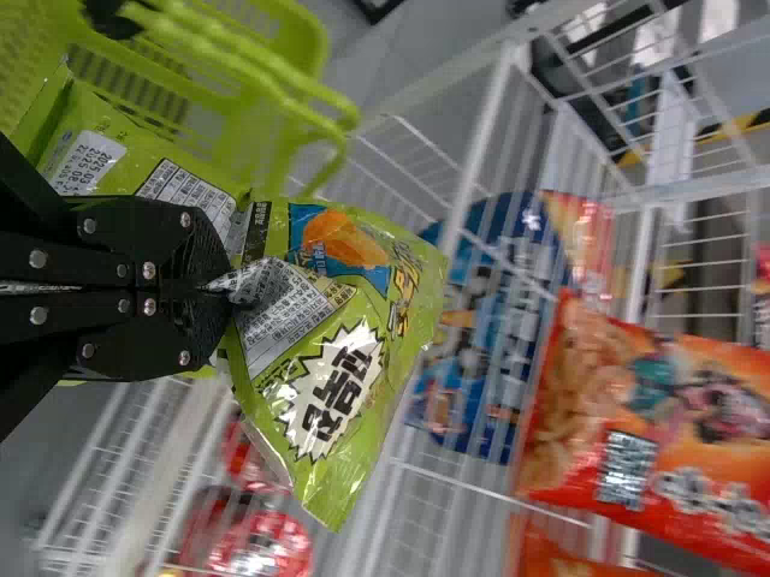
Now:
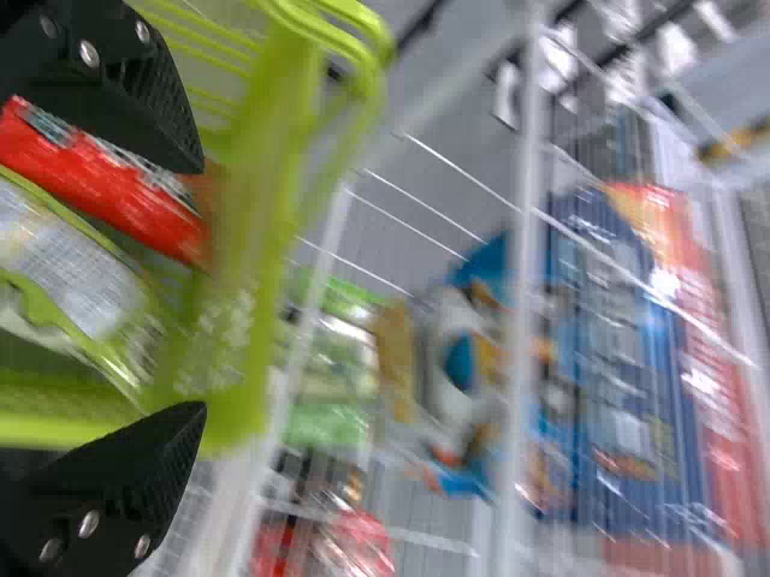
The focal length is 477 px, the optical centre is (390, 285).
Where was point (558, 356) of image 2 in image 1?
[476, 329]
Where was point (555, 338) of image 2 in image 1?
[477, 315]
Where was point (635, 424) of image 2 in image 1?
[517, 383]
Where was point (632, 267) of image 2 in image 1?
[546, 266]
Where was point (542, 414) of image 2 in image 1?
[454, 369]
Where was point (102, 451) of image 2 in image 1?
on the gripper
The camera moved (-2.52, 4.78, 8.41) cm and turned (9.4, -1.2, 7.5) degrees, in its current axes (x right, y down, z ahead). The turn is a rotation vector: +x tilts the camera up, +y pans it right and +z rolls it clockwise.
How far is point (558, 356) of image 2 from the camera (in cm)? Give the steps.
Same point in image 1: (476, 329)
Lens distortion: small
Without the rotation = (476, 329) rotated by (-9.4, 1.2, -7.5) degrees = (499, 397)
Shift in x = 499 − 558 = -59 px
Pixels from centre = 499 − 390 = 109 px
Depth = (focal length × move right − pixels from centre × move ahead) ÷ shift = (477 × (-2.52) − 109 × 8.41) ÷ (-59) = (-1202.04 − 916.69) ÷ (-59) = -2118.73 ÷ (-59) = 35.9 cm
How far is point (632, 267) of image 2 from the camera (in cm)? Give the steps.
Same point in image 1: (546, 266)
Lens distortion: small
Without the rotation = (546, 266) rotated by (-9.4, 1.2, -7.5) degrees = (559, 323)
Shift in x = 559 − 632 = -73 px
Pixels from centre = 559 − 390 = 169 px
Depth = (focal length × move right − pixels from centre × move ahead) ÷ shift = (477 × (-2.52) − 169 × 8.41) ÷ (-73) = (-1202.04 − 1421.29) ÷ (-73) = -2623.33 ÷ (-73) = 35.9 cm
